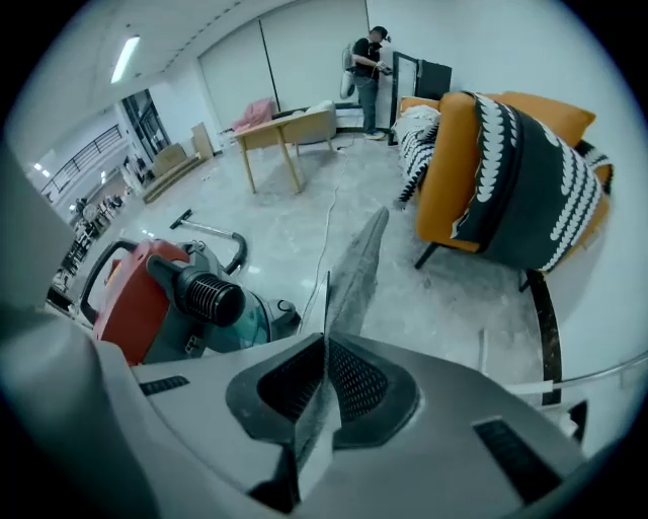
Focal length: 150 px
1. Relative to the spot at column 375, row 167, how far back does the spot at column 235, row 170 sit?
54.8 cm.
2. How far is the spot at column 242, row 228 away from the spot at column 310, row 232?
43.7 cm.
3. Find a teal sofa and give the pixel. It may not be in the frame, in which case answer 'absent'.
absent
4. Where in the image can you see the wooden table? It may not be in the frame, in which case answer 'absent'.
column 279, row 132
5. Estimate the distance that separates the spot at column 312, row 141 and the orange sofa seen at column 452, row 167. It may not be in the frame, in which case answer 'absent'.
224.7 cm.
